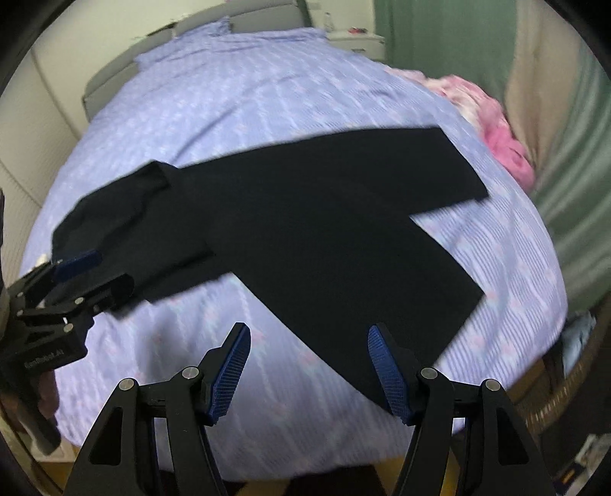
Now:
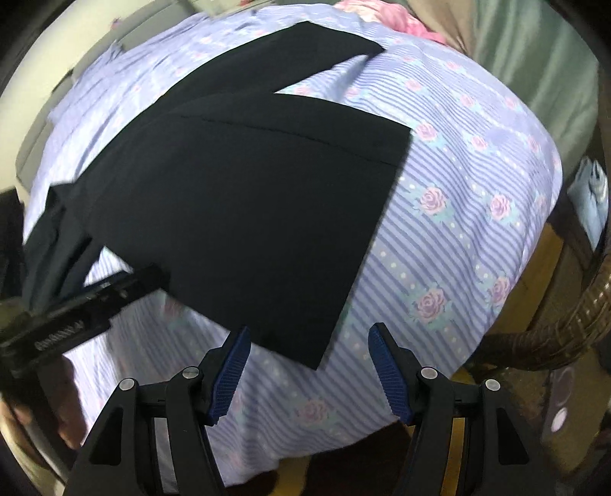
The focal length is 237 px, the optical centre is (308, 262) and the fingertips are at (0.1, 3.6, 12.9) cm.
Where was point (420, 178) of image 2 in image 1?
[476, 327]
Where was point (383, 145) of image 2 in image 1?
[464, 299]
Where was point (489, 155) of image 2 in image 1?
[518, 315]
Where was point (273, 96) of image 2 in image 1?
[408, 220]
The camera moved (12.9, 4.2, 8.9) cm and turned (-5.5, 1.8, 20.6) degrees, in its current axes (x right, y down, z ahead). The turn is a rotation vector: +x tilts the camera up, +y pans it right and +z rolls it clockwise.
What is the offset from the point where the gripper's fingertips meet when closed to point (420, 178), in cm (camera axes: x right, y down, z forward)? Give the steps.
Same point in image 1: (476, 327)
Lens distortion: too large to triangulate
Depth ≈ 14.9 cm
Right of the camera ≈ 8.1 cm
Down from the camera ≈ -6.1 cm
From the fingertips = (right, down, depth) - fingertips = (8.1, -6.1, 14.9) - (0.1, 3.6, 12.9) = (8.0, -9.7, 2.0) cm
Between the fingers? no
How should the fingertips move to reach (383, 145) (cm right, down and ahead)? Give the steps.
Same point in image 1: (464, 299)
Lens distortion: too large to triangulate
Depth ≈ 15.3 cm
Right of the camera ≈ 5.5 cm
Down from the camera ≈ -8.6 cm
From the fingertips = (right, down, depth) - fingertips = (5.5, -8.6, 15.3) - (0.1, 3.6, 12.9) = (5.4, -12.2, 2.4) cm
Between the fingers? no
